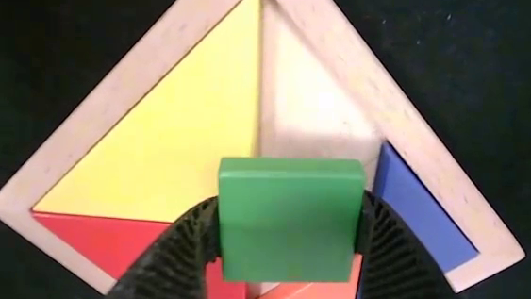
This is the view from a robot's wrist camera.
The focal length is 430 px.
To pick up the green square at 290,211, how wide is it across?
Answer: approx. 3.8 centimeters
Report the depth value at the green square at 290,211.
Answer: approx. 11.6 centimeters
